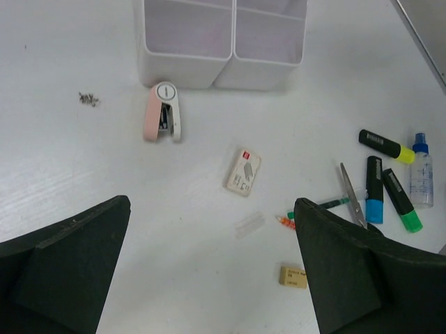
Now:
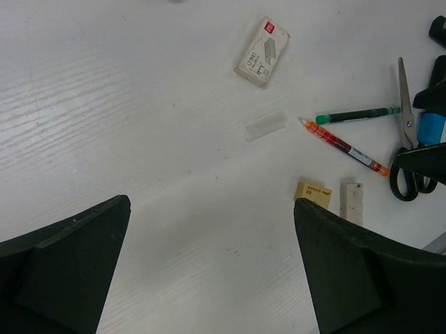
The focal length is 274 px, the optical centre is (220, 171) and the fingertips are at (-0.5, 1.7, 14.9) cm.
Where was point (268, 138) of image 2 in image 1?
[253, 235]
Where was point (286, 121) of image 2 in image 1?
[266, 220]
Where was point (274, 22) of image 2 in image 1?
[249, 151]
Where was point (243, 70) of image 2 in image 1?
[230, 188]
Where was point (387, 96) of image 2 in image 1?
[337, 190]
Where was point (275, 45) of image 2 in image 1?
[252, 167]
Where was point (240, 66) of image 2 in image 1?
[228, 185]
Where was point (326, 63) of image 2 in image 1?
[289, 173]
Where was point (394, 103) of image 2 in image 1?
[343, 195]
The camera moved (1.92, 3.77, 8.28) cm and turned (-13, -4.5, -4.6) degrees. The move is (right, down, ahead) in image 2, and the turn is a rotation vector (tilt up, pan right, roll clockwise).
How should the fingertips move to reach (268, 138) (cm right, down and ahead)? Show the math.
Same point in image 1: (253, 235)
Lens distortion: small
Corrected for the turn = (253, 235) rotated by (13, 4.5, 4.6) degrees = (271, 175)
Shift in y = 175 - 138 = 37 px
Pixels from centre = 175 - 171 = 4 px
Depth = (focal length * move down - pixels from centre * move ahead) / shift = (274 * 3.77 - 4 * 8.28) / 37 = (1032.98 - 33.12) / 37 = 999.86 / 37 = 27.0 cm
Right of the camera = (x - centre x) * depth / focal length = (268 - 220) * 27.0 / 274 = 4.7 cm
Down from the camera = (y - centre y) * depth / focal length = (138 - 171) * 27.0 / 274 = -3.3 cm
From the fingertips = (right, down, depth) - fingertips = (4.7, -3.3, 27.0) - (-0.5, 1.7, 14.9) = (5.2, -5.0, 12.1) cm
Between the fingers? no
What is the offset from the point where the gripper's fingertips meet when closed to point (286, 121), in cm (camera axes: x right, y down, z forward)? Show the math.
Same point in image 1: (266, 220)
Lens distortion: small
Corrected for the turn = (266, 220) rotated by (13, 4.5, 4.6) degrees = (286, 162)
Shift in y = 162 - 121 = 41 px
Pixels from centre = 162 - 171 = -9 px
Depth = (focal length * move down - pixels from centre * move ahead) / shift = (274 * 3.77 - (-9) * 8.28) / 41 = (1032.98 - (-74.52)) / 41 = 1107.5 / 41 = 27.0 cm
Right of the camera = (x - centre x) * depth / focal length = (286 - 220) * 27.0 / 274 = 6.5 cm
Down from the camera = (y - centre y) * depth / focal length = (121 - 171) * 27.0 / 274 = -4.9 cm
From the fingertips = (right, down, depth) - fingertips = (6.5, -4.9, 27.0) - (-0.5, 1.7, 14.9) = (7.0, -6.6, 12.1) cm
Between the fingers? no
